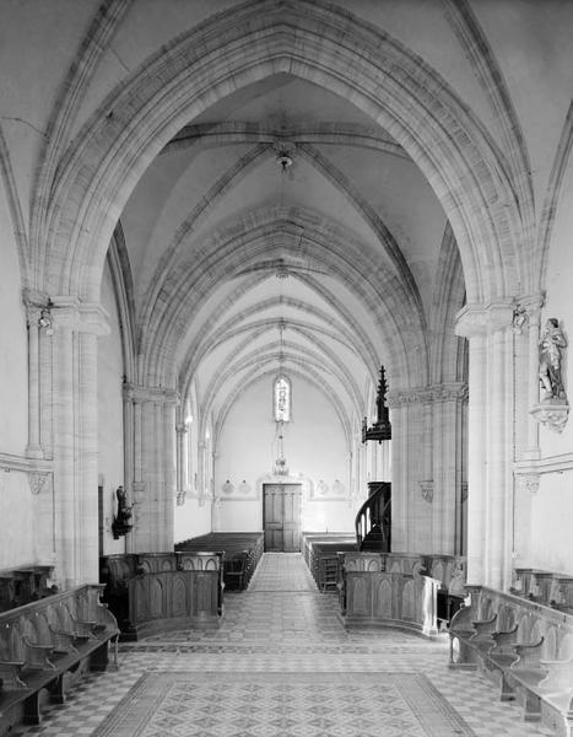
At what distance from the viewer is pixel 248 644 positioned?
440 inches

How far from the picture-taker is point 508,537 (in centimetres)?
1017

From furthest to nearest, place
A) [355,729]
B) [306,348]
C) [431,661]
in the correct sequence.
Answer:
1. [306,348]
2. [431,661]
3. [355,729]

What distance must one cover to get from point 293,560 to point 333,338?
27.8 feet

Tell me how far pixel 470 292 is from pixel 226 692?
6.08m

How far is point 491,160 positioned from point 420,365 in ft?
25.6

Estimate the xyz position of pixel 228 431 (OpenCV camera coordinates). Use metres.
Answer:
(-2.63, 2.88, 34.81)

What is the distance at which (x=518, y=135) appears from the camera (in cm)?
1031

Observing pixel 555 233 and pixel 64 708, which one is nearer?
pixel 64 708

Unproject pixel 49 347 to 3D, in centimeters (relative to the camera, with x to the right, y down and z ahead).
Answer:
(-320, -29, 1034)

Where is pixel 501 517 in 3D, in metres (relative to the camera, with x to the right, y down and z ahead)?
(2.87, 1.99, 10.20)

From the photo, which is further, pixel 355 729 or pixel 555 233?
pixel 555 233

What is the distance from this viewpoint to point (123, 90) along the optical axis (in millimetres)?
10602

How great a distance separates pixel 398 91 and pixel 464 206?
191 centimetres

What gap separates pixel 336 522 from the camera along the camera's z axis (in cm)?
3444

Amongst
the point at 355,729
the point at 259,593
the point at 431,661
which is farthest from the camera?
the point at 259,593

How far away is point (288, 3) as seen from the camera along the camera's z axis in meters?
10.7

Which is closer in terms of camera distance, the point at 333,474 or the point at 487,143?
the point at 487,143

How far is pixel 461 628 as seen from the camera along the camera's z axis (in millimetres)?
9500

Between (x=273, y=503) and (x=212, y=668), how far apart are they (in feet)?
83.0

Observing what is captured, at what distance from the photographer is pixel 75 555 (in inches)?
403

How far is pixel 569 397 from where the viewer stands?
30.5 feet

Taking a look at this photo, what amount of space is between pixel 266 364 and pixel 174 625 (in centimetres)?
2150
